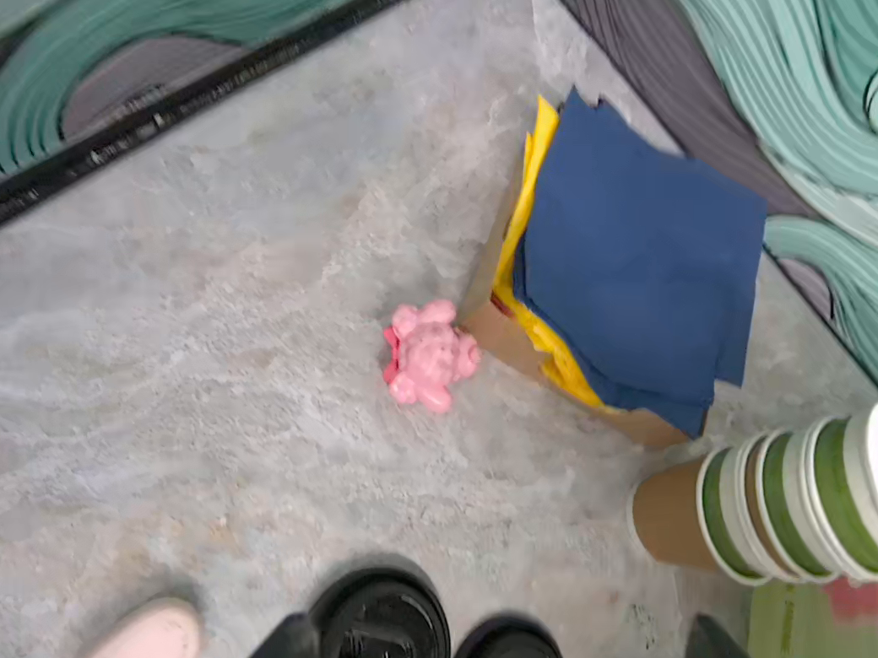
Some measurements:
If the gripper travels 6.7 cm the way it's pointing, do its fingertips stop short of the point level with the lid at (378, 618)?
Yes.
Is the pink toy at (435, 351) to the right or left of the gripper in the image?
left
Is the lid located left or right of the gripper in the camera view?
left
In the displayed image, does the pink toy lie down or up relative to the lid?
up
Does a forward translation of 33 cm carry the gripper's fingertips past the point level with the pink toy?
Yes.
